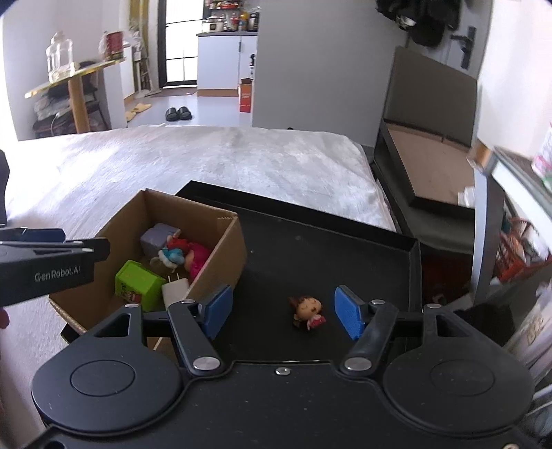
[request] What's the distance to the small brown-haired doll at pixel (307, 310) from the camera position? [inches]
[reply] Measured from the camera, the small brown-haired doll at pixel (307, 310) is 11.1 inches away.
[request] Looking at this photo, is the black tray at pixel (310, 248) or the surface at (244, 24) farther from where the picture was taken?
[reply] Of the black tray at pixel (310, 248) and the surface at (244, 24), the one sitting further away is the surface at (244, 24).
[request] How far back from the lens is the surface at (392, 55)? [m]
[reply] The camera is separated from the surface at (392, 55) by 1.219 metres.
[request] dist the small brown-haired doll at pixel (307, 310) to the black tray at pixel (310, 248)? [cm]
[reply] Taking depth into account, the small brown-haired doll at pixel (307, 310) and the black tray at pixel (310, 248) are 12.1 centimetres apart.
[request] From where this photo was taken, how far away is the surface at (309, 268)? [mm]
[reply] Along the camera's viewing axis, the surface at (309, 268) is 358 millimetres out.
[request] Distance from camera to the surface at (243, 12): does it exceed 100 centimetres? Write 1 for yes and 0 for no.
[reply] 1
